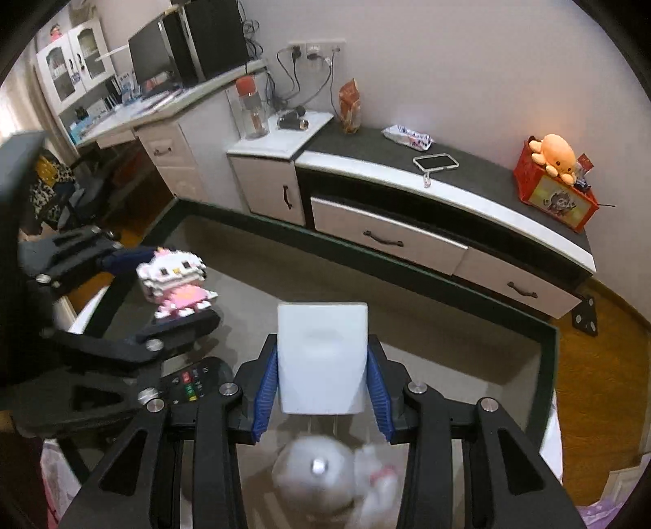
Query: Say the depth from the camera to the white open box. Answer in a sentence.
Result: I can't answer that: there isn't a white open box in the photo.
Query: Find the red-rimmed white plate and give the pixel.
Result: I can't find the red-rimmed white plate in this picture.
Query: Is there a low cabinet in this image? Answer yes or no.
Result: yes
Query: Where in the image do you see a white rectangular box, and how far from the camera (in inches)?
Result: x=321, y=358, 4.0 inches
